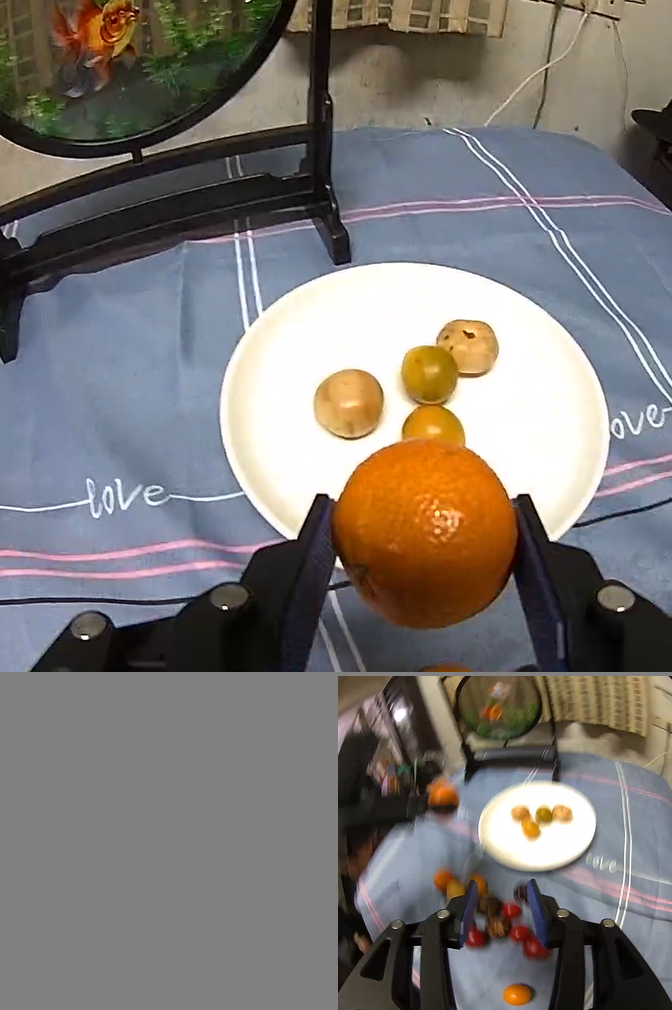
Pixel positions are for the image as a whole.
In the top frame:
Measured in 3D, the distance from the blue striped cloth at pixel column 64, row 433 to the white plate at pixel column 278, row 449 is 17.1 cm.
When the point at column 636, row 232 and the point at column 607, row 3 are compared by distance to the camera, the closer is the point at column 636, row 232.
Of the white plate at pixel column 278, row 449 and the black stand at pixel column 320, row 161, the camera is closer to the white plate.
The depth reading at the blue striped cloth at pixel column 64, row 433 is 32.2 cm.
